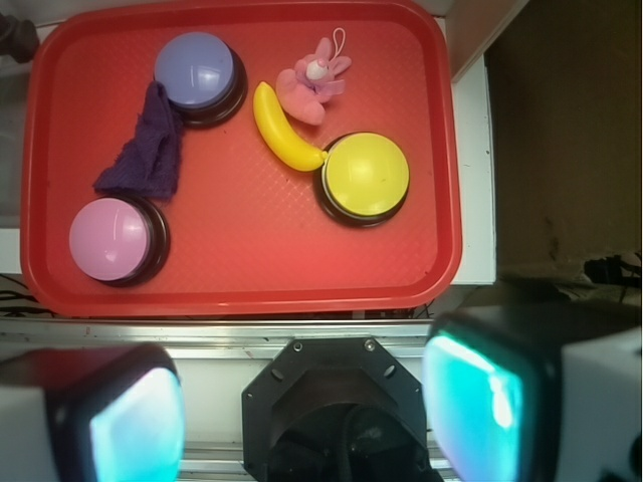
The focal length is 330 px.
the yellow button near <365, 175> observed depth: 27.0 centimetres
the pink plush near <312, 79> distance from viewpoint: 27.8 centimetres
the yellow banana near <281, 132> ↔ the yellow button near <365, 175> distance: 8.0 centimetres
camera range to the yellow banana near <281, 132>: 28.1 centimetres
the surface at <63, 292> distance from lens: 29.6 centimetres
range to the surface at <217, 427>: 28.9 centimetres
